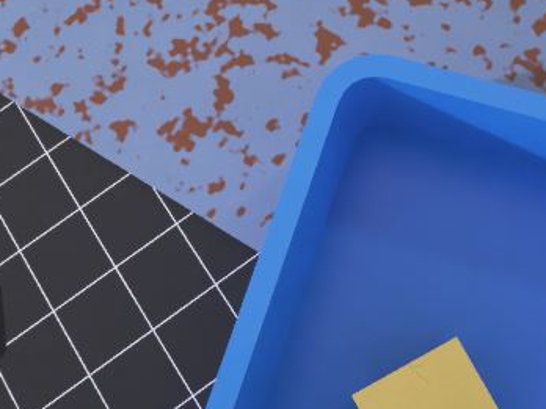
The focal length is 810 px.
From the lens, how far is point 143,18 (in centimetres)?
32.0

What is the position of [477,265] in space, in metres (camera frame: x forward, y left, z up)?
(0.274, -0.069, -0.020)

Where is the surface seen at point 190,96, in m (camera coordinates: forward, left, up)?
(0.309, 0.032, 0.042)

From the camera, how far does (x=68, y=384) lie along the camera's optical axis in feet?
0.971

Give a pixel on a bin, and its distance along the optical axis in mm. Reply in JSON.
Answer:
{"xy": [488, 264], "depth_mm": 274}

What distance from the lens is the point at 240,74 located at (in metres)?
0.307

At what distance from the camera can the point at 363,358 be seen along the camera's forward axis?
275 millimetres

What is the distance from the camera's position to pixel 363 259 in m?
0.282

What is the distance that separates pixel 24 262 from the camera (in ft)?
1.012

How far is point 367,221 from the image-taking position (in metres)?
0.284

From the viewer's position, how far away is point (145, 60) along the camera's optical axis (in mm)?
315
